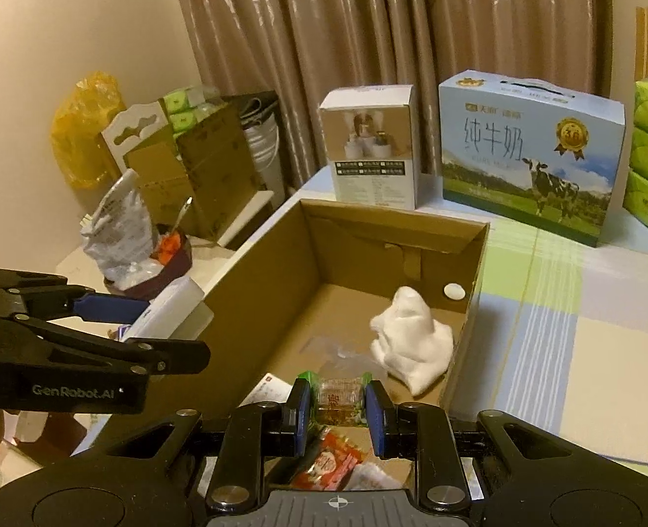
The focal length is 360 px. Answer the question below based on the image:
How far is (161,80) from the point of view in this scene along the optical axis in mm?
1585

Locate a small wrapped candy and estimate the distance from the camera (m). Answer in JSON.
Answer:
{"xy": [336, 399], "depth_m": 0.123}

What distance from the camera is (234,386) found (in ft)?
1.180

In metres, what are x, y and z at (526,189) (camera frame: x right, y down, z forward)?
(0.295, -0.116, 0.478)

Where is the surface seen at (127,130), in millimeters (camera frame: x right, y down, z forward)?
(-775, -547, 1250)

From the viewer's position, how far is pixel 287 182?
1.804 meters

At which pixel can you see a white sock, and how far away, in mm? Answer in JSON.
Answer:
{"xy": [412, 339], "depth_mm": 344}

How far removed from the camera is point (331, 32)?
1301 mm

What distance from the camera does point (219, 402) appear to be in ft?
1.118

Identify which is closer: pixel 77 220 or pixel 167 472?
pixel 167 472

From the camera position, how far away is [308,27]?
1.291 m

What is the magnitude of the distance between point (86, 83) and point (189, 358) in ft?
5.127

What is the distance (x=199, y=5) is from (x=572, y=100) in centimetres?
177.4

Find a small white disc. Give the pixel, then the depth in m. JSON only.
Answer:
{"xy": [454, 291], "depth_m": 0.387}

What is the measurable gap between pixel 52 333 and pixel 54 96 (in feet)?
5.277

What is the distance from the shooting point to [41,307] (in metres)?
0.165

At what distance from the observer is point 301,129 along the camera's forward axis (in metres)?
1.592

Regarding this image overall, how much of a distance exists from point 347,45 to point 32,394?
157.7cm

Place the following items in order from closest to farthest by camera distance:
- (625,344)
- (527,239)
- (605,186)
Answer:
(625,344)
(605,186)
(527,239)

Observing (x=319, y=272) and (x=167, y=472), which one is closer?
(x=167, y=472)
